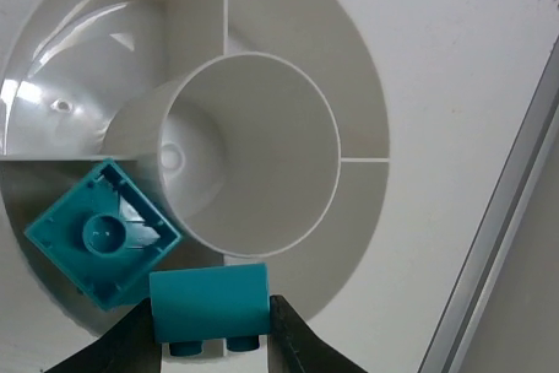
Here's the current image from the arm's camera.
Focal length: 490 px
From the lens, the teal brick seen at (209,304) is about 13 centimetres away.
